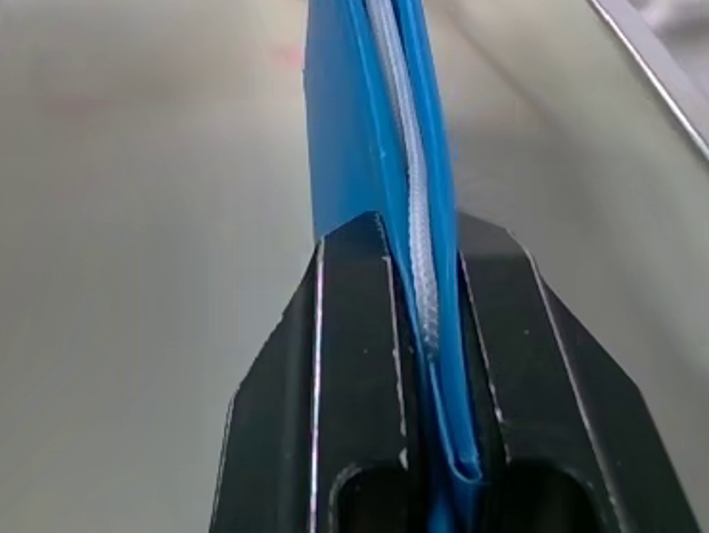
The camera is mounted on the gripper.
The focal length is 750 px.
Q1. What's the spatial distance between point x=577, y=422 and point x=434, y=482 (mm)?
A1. 13 mm

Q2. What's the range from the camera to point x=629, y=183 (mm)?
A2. 204 mm

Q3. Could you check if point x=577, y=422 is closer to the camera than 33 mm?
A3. No

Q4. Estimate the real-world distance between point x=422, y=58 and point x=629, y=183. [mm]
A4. 128 mm

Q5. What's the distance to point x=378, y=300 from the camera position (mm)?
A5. 71 mm

